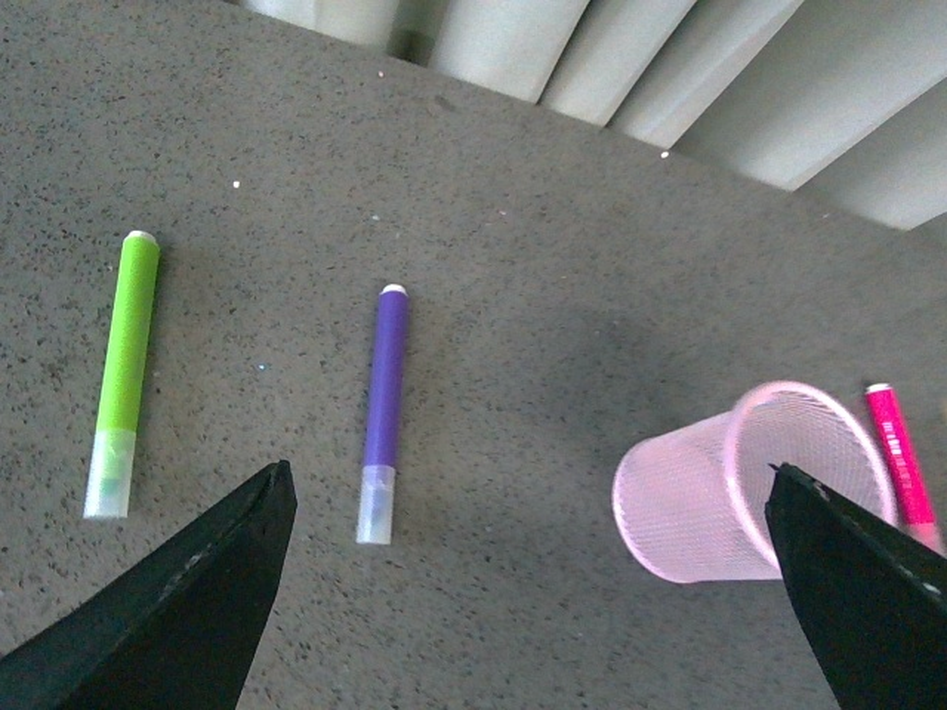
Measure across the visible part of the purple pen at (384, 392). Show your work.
Real size ≈ 13.1 cm
Edges: (373, 543), (393, 284)
Apparent size = √((393 - 373)² + (543 - 284)²) = 260 px
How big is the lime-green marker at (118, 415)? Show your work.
Real size ≈ 13.1 cm
Edges: (105, 516), (143, 232)
Apparent size = √((143 - 105)² + (516 - 232)²) = 287 px
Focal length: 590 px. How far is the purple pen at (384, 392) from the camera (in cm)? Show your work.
Depth = focal length · real size / apparent size = 590 · 13.1 / 260 = 29.7 cm
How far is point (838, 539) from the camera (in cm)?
8.3
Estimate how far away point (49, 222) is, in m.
0.278
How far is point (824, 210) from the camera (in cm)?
49.6
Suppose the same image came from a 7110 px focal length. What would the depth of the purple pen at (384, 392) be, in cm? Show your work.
Depth = focal length · real size / apparent size = 7110 · 13.1 / 260 = 358.2 cm
